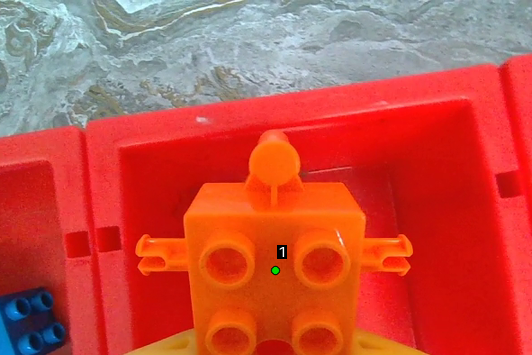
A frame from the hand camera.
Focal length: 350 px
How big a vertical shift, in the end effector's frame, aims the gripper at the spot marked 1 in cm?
3.4 centimetres up.

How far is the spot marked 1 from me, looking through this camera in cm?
About 6.7 centimetres.

